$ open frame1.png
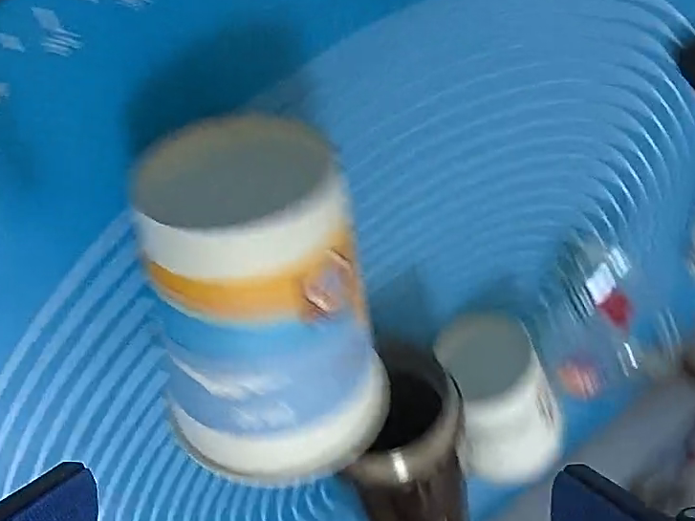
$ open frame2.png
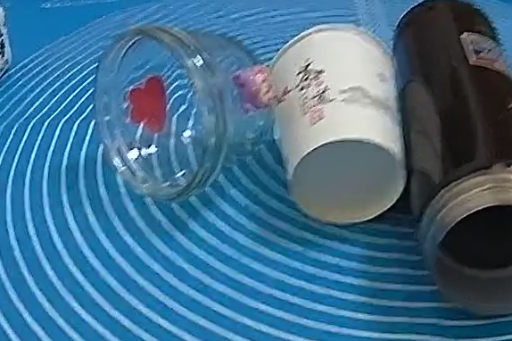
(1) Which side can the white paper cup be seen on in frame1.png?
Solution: Left
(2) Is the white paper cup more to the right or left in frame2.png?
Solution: Right
